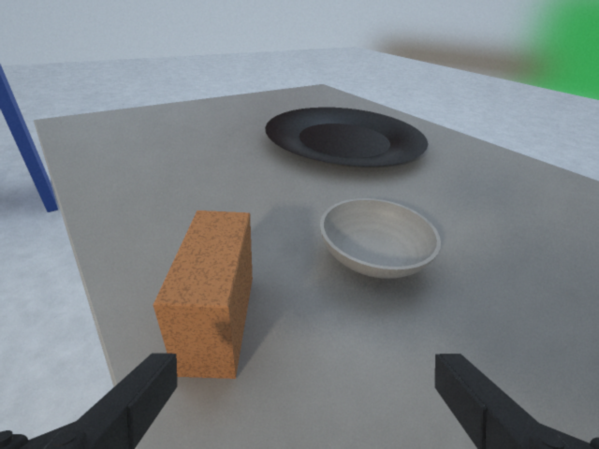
The camera is separated from the box at (208, 296) by 16.1 cm.
The distance between the lens and the plate at (346, 137) is 50.6 cm.
The range from the camera to pixel (23, 225) is 127.7 cm.
Checking the bowl at (379, 238) against pixel (289, 195), the farther from the camera turns out to be pixel (289, 195).
From the viewpoint of this photo, pixel (372, 311) is 23.8 cm away.
The Euclidean distance from the box at (208, 296) to pixel (65, 130) measures 46.1 cm.
The straight-line distance between the plate at (346, 137) and the bowl at (379, 238) is 24.9 cm.
From the viewpoint, pixel (591, 161) is farther than pixel (491, 361) by approximately 190.4 cm.
